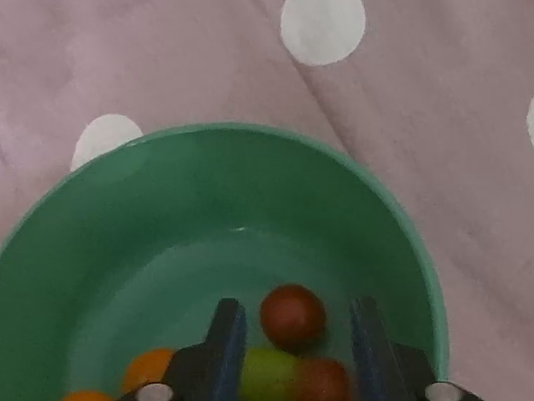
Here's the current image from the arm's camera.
**Question:** I need the width of the smooth red oval fruit seen at (290,311). Answer in cm.
**Answer:** approximately 3.0 centimeters

**Question:** Please compare the green fruit seen at (270,370) and the green plastic bowl and say which is nearer to the camera.
**Answer:** the green fruit

